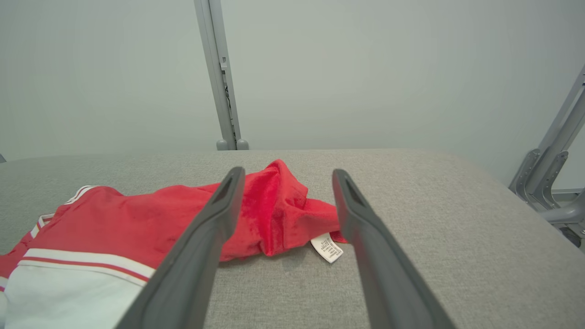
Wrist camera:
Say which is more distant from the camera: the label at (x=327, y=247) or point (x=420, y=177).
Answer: point (x=420, y=177)
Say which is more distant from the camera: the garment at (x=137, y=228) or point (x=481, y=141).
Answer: point (x=481, y=141)
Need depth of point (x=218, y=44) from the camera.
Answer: 61.0cm
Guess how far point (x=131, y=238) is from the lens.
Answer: 21.8cm
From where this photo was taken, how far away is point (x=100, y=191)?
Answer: 27.6cm
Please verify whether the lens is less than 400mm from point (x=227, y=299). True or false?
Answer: true
